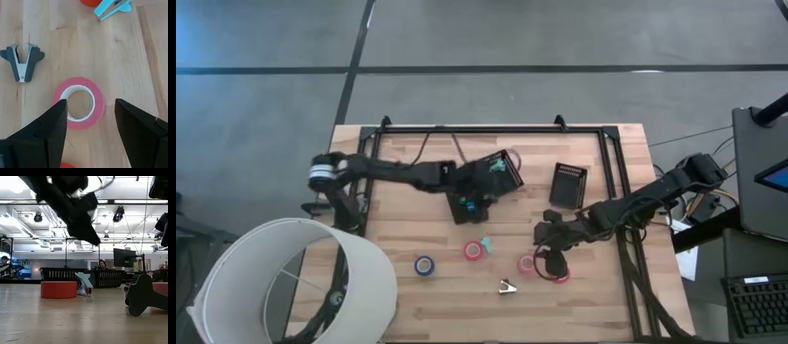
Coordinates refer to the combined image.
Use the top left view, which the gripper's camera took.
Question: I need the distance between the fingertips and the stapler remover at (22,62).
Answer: From the end effector fingertips to the stapler remover at (22,62) it is 16.9 cm.

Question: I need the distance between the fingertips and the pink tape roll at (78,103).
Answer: From the end effector fingertips to the pink tape roll at (78,103) it is 9.9 cm.

